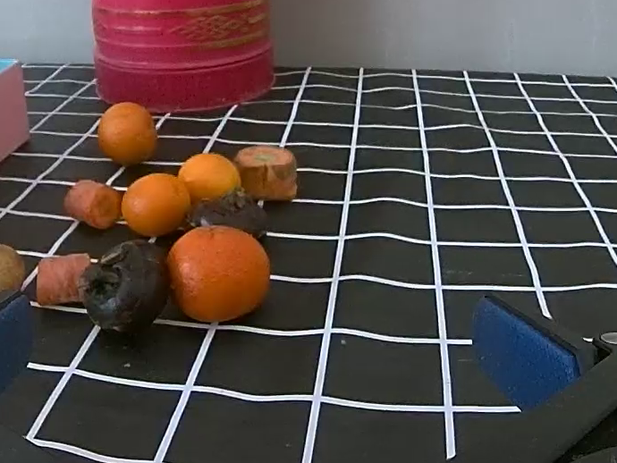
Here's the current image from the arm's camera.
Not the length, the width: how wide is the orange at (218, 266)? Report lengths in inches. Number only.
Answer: 1.6
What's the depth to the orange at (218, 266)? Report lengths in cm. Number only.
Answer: 25.5
